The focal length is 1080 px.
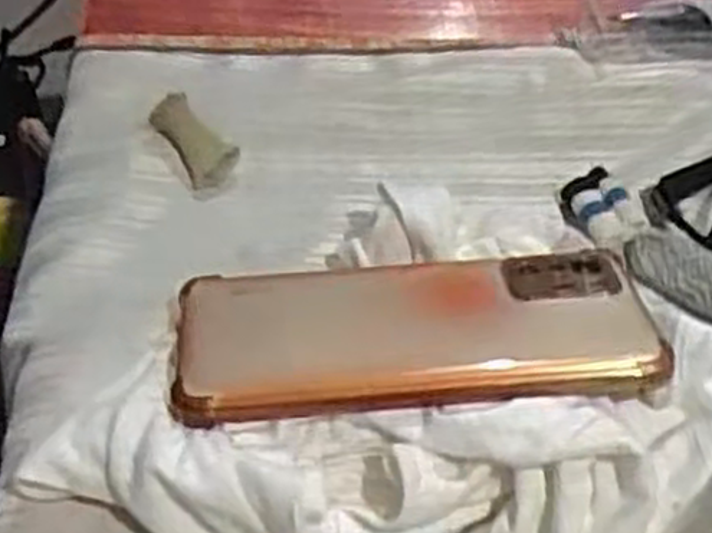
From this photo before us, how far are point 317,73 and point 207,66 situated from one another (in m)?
0.052

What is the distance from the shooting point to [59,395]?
37.4 cm

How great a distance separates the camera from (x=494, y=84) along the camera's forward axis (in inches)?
19.93

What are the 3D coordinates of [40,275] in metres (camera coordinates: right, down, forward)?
(-0.125, 0.003, 0.439)

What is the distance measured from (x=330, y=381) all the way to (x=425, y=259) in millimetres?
79

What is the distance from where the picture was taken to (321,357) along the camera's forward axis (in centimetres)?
36.3

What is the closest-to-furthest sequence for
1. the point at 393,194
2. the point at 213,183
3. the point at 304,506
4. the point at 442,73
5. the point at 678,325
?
the point at 304,506, the point at 678,325, the point at 393,194, the point at 213,183, the point at 442,73

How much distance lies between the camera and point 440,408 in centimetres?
34.6

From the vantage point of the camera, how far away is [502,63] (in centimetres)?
51.7

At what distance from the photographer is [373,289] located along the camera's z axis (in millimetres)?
398

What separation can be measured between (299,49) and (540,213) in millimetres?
160

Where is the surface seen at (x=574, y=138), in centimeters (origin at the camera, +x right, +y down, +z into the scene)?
(9.9, -5.8, 48.4)

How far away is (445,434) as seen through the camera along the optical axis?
1.114ft

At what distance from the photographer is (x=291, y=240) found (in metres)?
0.447

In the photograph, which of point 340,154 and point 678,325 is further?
point 340,154

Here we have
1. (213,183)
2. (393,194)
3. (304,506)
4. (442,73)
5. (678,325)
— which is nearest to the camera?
(304,506)

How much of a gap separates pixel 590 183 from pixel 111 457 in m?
0.233

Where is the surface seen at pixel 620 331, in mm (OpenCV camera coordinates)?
(89, 22, 360)

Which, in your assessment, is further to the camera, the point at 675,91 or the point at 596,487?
the point at 675,91

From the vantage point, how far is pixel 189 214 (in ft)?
1.478

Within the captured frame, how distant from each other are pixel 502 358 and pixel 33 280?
196mm

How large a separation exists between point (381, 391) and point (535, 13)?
11.34 inches

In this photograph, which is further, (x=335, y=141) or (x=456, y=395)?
(x=335, y=141)
